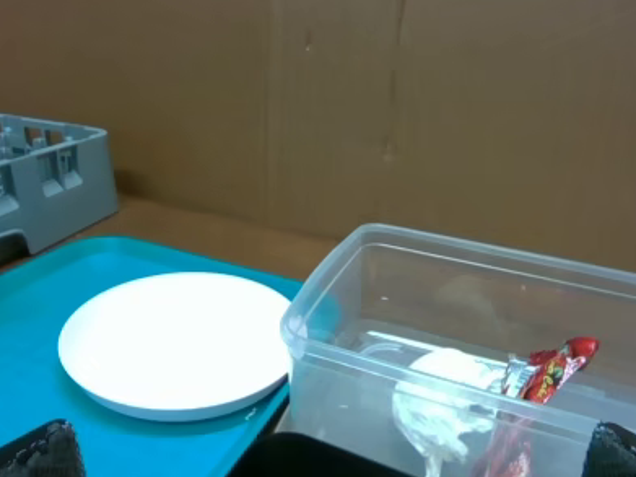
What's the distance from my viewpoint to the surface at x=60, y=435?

around 8.9 cm

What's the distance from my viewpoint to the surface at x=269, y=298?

around 46.8 cm

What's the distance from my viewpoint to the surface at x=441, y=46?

around 54.3 cm

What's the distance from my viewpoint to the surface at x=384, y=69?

around 57.3 cm

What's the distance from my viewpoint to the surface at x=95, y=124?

around 74.9 cm

